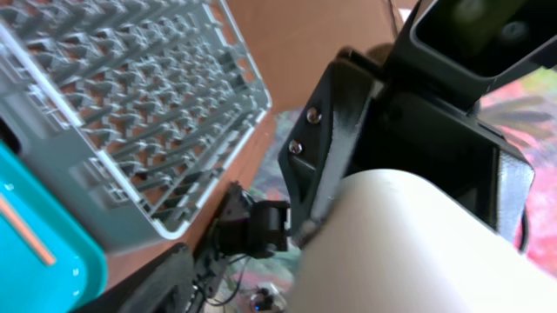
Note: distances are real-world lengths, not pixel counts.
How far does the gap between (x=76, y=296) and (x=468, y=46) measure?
0.416 metres

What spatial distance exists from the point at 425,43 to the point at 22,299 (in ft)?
1.298

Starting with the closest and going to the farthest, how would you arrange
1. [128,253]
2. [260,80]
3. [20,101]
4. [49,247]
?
[20,101] < [49,247] < [128,253] < [260,80]

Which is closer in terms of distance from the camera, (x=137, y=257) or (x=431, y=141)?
(x=431, y=141)

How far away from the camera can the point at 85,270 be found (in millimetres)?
330

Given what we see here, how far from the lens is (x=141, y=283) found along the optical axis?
0.065m

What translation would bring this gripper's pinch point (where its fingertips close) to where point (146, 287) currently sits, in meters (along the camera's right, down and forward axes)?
(-0.030, -0.004, -0.030)

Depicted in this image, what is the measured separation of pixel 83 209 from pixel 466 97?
375 mm

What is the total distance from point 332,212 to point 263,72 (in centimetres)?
81.6

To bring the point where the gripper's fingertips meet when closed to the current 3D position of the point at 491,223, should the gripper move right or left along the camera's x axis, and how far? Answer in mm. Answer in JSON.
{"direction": "right", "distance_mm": 85}

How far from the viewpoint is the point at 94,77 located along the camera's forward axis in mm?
405

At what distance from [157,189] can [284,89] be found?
21.51 inches

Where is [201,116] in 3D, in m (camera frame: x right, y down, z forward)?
(-0.156, -0.083, 0.566)

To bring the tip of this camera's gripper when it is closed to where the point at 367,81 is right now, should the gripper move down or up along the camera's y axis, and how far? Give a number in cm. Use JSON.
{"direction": "up", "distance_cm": 6.8}

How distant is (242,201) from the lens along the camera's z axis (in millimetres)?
611

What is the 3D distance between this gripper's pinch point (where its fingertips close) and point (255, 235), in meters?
0.352

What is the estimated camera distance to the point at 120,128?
1.393 ft

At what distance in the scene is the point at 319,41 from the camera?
0.780 meters

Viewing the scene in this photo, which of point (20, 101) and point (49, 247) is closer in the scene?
point (20, 101)

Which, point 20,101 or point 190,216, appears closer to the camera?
point 20,101

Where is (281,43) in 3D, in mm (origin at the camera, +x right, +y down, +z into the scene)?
(6, -326, 804)

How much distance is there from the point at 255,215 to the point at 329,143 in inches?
14.29

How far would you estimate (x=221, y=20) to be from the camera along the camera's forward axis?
632mm

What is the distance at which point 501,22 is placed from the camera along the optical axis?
0.340 ft

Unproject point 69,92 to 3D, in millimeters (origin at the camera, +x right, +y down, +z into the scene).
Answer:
(-278, -86, 370)

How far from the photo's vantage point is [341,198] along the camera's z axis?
97 millimetres

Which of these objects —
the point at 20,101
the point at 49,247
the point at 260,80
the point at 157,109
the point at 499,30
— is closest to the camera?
the point at 499,30
